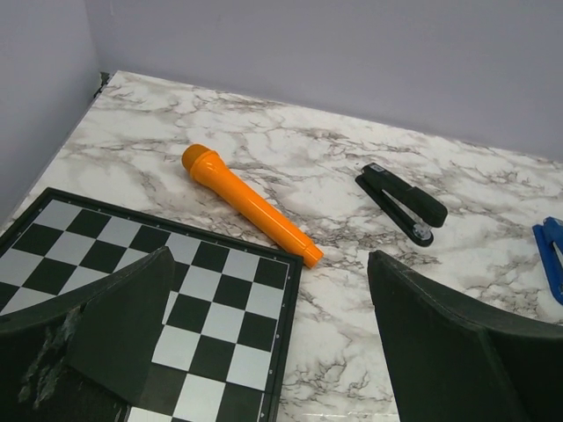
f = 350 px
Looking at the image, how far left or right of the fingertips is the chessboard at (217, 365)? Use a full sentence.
The sideways correction needed to align the end effector with the chessboard is 5.5 cm left.
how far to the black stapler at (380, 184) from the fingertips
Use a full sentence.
The Euclidean distance from the gripper fingertips to the black stapler is 40.8 cm.
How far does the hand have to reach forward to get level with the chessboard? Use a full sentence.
The forward offset of the chessboard from the gripper's fingertips along the approach axis is 1.6 cm.
